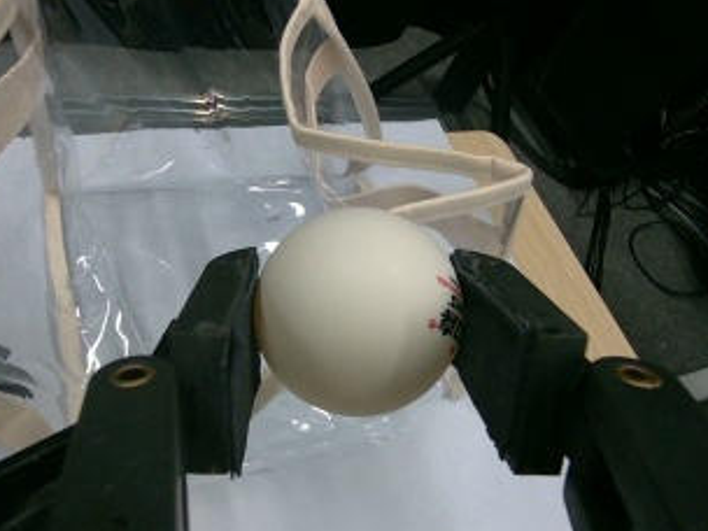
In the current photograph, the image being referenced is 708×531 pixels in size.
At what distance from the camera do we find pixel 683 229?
63.35 inches

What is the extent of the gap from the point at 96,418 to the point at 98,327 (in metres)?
0.27

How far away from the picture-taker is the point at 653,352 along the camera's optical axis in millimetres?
1336

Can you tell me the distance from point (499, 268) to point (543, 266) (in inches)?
16.60

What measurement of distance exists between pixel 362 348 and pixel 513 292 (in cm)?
2.6

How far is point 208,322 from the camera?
0.07 meters

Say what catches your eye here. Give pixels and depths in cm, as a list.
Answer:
- white ball (355,308): 8.4 cm

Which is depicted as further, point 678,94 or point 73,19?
point 678,94

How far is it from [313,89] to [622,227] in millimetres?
1507

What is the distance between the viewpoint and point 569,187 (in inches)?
61.91

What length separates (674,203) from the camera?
65.18 inches

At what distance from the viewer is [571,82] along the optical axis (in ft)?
4.55

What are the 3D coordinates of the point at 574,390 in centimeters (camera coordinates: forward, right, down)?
(7.6, 3.2, 1.8)

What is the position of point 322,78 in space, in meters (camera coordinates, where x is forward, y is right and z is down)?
(0.288, -0.018, -0.107)

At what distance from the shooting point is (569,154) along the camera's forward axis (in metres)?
1.55

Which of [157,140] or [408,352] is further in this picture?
[157,140]

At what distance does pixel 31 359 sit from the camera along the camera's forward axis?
282mm

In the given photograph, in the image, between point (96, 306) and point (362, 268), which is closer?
point (362, 268)
